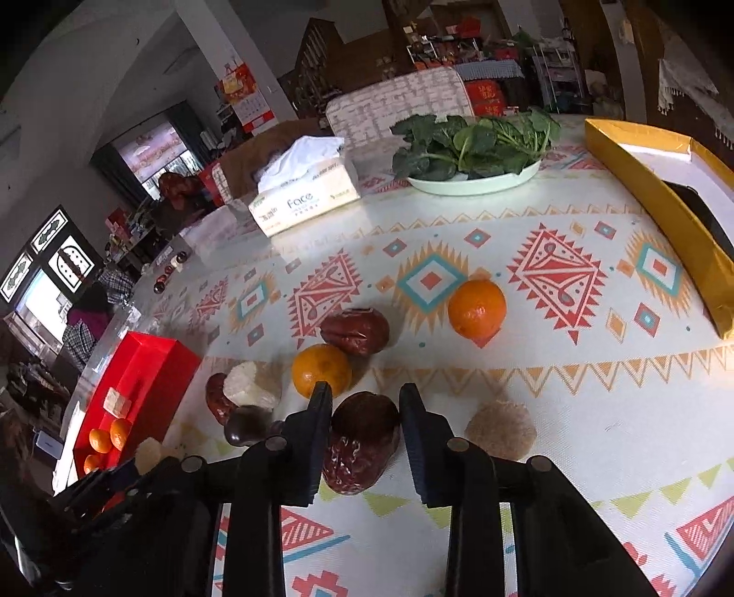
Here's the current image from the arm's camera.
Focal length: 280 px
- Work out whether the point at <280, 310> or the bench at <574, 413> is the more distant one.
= point at <280, 310>
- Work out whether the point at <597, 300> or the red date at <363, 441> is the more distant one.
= point at <597, 300>
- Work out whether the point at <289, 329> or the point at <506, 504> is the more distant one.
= point at <289, 329>
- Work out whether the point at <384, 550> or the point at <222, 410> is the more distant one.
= point at <222, 410>
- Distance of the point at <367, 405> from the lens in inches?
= 4.6
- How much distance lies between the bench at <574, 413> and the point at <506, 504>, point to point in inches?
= 2.1
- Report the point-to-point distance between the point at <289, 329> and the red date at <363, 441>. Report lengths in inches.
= 5.4
